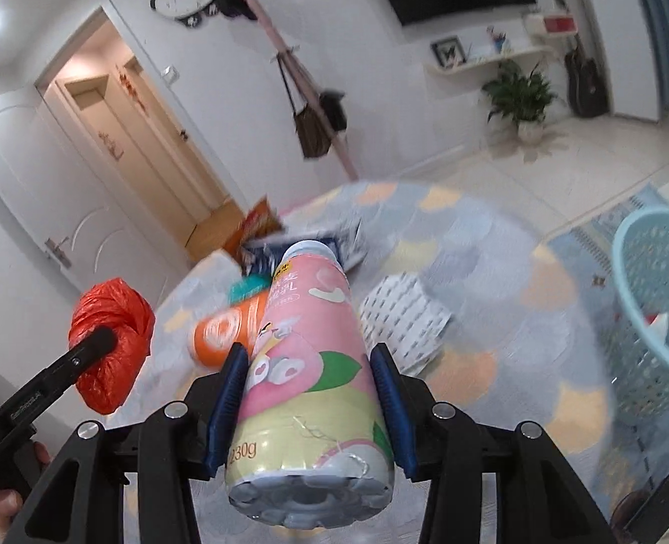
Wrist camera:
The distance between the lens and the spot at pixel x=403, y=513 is 149 mm.
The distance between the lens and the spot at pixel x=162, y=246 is 2107 mm.
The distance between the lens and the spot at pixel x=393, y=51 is 1360 mm.
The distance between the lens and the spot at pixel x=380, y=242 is 333 mm.
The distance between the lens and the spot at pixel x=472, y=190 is 1506 mm.
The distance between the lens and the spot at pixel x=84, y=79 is 1653 mm.
